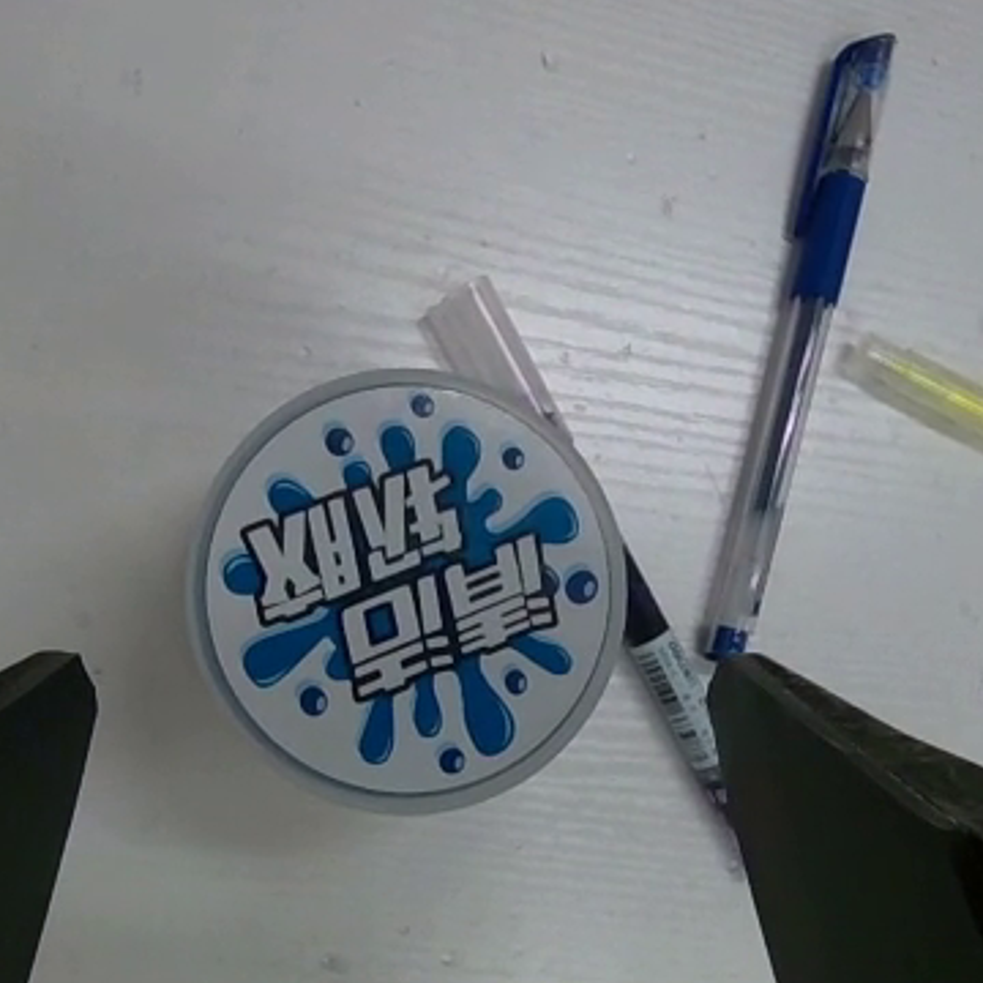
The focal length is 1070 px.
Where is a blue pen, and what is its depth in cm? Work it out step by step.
Location: (834, 176)
Endpoints: (721, 658), (867, 39)
Span in the image = √((867 - 721)² + (658 - 39)²) = 636 px
True span ≈ 14.4 cm
Depth = focal length · true span / span in the image = 1070 · 14.4 / 636 = 24.2 cm
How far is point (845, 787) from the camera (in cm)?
10.3
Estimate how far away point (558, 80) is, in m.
0.233
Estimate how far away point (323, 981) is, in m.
0.212
